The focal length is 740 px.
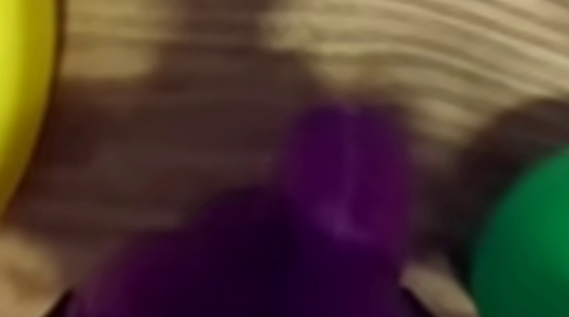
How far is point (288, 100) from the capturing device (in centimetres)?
18.6

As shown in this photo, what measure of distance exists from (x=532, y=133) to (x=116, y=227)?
0.374 ft

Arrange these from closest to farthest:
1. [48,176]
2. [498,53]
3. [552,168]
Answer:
1. [552,168]
2. [498,53]
3. [48,176]

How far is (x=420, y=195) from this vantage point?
7.40 inches

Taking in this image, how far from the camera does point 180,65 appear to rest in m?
0.186

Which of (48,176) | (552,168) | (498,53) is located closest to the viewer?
(552,168)

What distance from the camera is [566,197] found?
142 mm

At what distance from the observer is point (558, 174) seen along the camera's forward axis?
0.147m

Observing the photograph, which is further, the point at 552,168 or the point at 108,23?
the point at 108,23

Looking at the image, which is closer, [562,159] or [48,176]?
[562,159]

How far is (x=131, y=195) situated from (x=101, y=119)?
0.022 metres

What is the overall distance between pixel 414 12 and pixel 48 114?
0.100m

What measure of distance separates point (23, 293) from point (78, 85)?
66mm

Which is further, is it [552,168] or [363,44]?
[363,44]

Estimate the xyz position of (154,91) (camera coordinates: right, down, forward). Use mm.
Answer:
(-34, -17, 188)

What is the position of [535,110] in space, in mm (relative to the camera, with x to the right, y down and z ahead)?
(64, -12, 179)

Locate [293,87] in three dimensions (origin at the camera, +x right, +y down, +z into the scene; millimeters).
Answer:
(2, -18, 185)

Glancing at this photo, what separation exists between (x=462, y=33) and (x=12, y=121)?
0.363ft

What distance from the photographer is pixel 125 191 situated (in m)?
0.196

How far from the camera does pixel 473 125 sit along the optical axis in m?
0.182

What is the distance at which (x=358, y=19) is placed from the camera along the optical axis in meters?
0.178

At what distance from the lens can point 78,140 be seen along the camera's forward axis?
0.636ft
